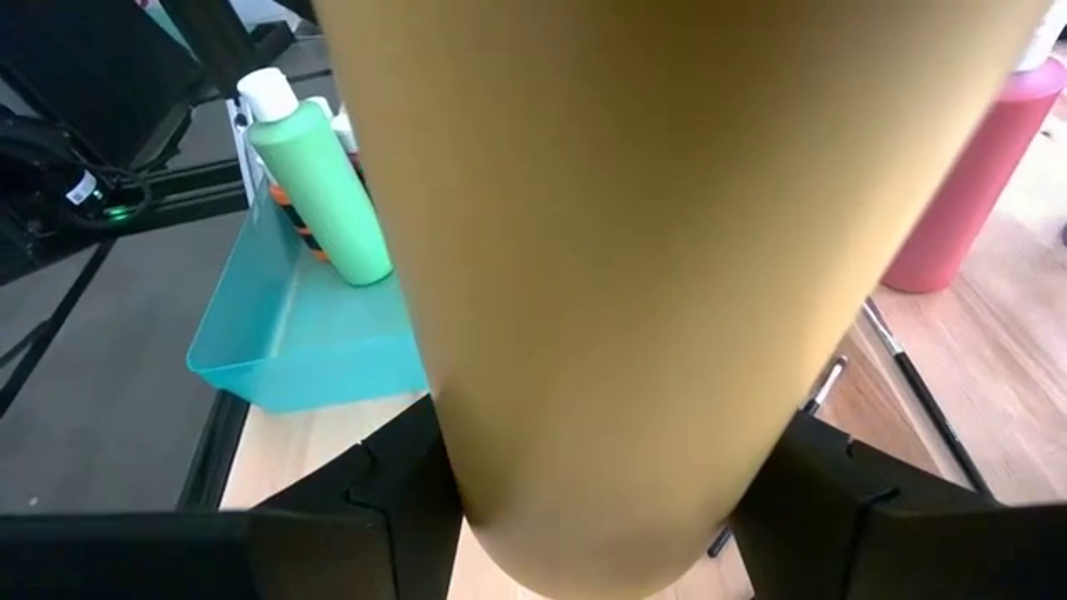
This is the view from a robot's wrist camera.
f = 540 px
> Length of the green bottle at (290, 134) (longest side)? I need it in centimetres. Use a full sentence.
The longest visible dimension of the green bottle at (290, 134) is 16.5 centimetres.
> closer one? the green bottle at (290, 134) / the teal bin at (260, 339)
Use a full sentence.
Weighing the green bottle at (290, 134) against the teal bin at (260, 339) for camera distance, the nearer is the green bottle.
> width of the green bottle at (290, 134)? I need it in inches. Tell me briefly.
The green bottle at (290, 134) measures 1.8 inches across.
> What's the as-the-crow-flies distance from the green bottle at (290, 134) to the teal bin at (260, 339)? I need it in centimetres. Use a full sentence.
distance from the green bottle at (290, 134) to the teal bin at (260, 339) is roughly 15.6 centimetres
